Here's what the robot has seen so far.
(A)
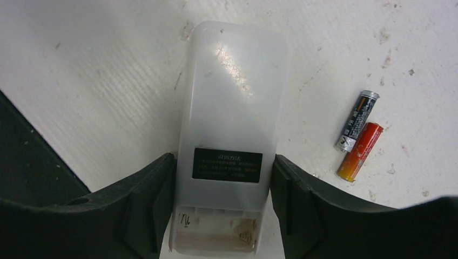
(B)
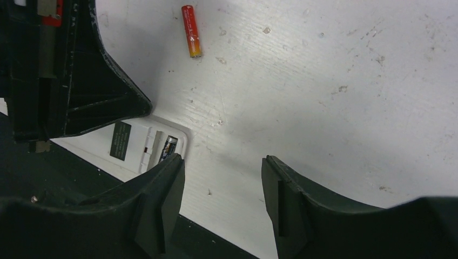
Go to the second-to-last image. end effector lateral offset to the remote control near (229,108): 0.4 centimetres to the right.
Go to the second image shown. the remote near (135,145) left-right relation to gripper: Left.
